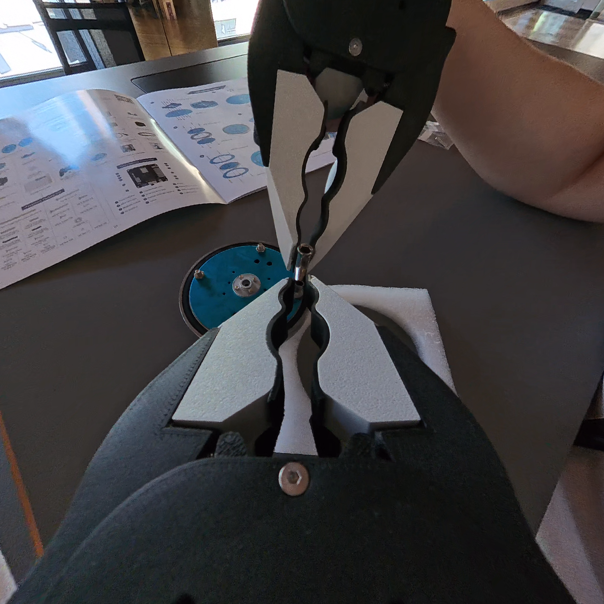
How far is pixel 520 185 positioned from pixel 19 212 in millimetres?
492

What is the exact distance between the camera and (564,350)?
197mm

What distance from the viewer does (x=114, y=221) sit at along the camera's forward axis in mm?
229

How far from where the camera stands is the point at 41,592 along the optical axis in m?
0.041

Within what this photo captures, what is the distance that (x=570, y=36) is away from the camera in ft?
12.657

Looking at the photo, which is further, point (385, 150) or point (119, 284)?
point (119, 284)

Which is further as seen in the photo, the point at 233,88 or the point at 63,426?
the point at 233,88

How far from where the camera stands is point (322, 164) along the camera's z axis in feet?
1.037

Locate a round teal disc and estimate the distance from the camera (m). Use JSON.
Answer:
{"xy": [225, 284], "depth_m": 0.184}

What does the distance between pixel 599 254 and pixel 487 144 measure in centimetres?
16.4

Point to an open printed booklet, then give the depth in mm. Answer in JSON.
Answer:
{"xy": [98, 157], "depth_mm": 273}

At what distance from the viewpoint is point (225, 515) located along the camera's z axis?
1.79 inches

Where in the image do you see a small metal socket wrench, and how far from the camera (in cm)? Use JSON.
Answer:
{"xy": [301, 265], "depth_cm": 14.7}

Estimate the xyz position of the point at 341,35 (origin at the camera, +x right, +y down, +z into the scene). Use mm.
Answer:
(17, -116, 110)

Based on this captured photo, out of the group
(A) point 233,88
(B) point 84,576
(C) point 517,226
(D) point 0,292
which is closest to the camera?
(B) point 84,576

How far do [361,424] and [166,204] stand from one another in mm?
260

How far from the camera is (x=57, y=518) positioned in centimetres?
13.1

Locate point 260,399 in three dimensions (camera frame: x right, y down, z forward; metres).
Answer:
(-0.011, 0.027, 0.070)

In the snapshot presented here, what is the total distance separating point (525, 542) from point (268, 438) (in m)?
0.128

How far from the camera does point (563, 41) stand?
145.27 inches

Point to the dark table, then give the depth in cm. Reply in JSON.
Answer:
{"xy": [98, 327], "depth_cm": 18.7}
